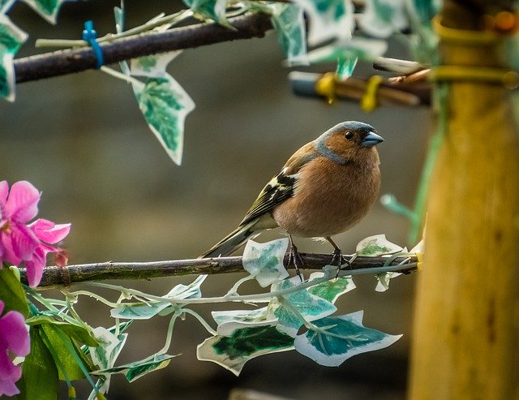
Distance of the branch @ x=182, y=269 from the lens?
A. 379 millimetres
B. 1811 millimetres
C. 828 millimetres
C
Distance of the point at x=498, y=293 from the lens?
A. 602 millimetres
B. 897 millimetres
A
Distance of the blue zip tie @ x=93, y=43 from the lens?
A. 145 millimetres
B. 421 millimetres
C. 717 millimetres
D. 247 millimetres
C
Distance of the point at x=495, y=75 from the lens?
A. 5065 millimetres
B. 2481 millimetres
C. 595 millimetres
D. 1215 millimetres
C
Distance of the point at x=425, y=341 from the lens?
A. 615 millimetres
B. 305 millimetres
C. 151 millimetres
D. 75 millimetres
A
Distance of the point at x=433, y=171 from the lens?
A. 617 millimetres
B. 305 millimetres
A
